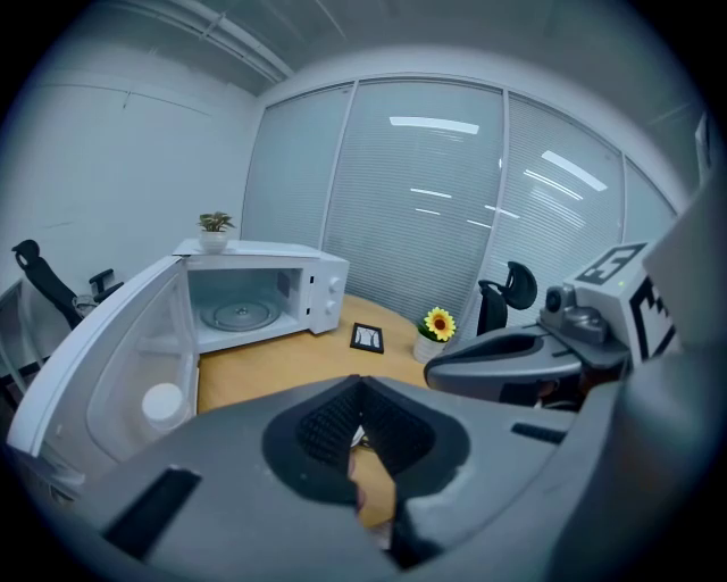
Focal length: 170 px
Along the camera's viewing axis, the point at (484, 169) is 76.1cm out.
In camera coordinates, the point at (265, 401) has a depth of 6.4cm.
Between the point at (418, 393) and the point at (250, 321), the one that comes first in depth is the point at (418, 393).
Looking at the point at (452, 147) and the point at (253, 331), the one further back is the point at (452, 147).
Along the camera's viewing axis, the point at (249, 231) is 156.1cm out.
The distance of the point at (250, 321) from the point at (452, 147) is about 136.2cm.
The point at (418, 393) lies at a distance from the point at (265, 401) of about 7.5cm.
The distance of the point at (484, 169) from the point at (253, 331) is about 135.8cm.
